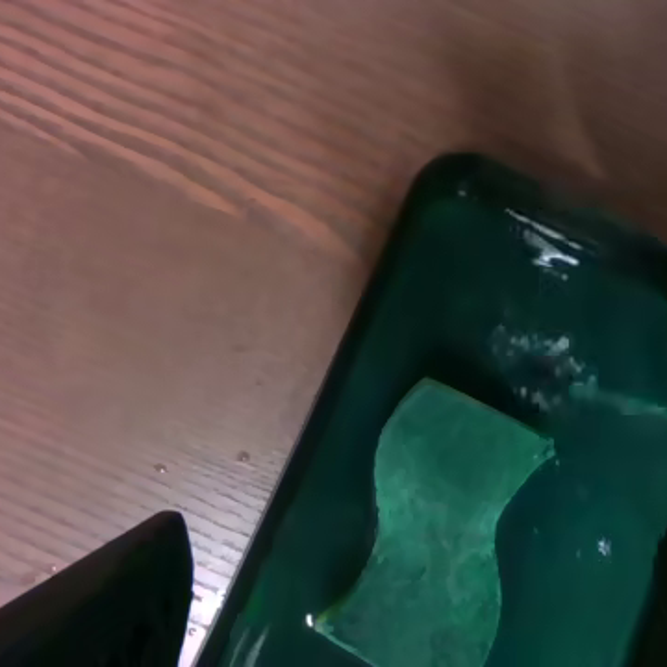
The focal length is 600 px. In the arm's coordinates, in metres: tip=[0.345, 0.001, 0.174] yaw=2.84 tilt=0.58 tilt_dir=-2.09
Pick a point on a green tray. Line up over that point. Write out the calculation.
Green tray: at (382, 334)
Going straight down, the gripper lands at: (364, 450)
Error right in the picture ≈ 0.006 m
Error up in the picture ≈ 0.053 m
Picture right, in the arm's axes = (cos(yaw), sin(yaw)) = (cos(2.84), sin(2.84)) = (-0.955, 0.297)
Picture up, in the arm's axes = (-sin(yaw), cos(yaw)) = (-0.297, -0.955)
Move = error right × picture right + error up × picture up = 0.006 × (-0.955, 0.297) + 0.053 × (-0.297, -0.955) = (-0.021, -0.049) m
Goal = tip + move = (0.345, 0.001) + (-0.021, -0.049) = (0.324, -0.048) m
Length of the move = √((-0.021)² + (-0.049)²) = 0.053 m
Lined up to begin with (within 0.02 m)? 0.053 ≥ 0.02, so no
